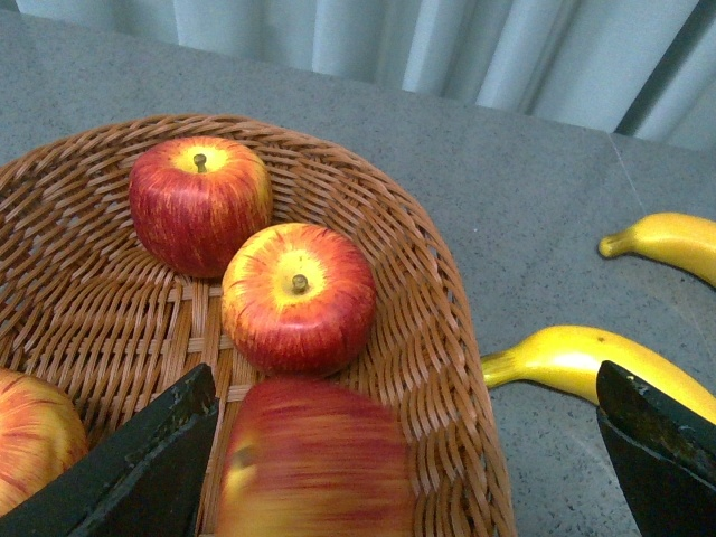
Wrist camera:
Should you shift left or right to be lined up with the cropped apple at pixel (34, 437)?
Left, judging by the image.
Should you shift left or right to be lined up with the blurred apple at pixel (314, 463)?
Left, judging by the image.
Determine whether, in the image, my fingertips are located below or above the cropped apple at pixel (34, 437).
In the image, the fingertips are above the cropped apple at pixel (34, 437).
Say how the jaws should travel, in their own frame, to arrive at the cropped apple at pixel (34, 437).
It's 108 millimetres to the left, 41 millimetres down and 15 millimetres forward.
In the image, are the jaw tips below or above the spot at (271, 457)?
In the image, the jaw tips are above the spot at (271, 457).
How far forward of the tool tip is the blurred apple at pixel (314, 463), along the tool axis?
Close to 21 millimetres.
